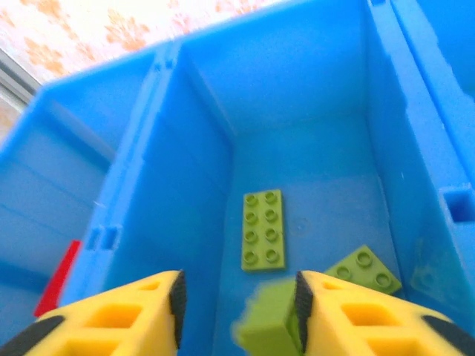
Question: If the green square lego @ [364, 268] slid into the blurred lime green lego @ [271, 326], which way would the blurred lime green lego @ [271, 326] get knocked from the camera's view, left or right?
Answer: left

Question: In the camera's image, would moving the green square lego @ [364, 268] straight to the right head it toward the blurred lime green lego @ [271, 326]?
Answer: no

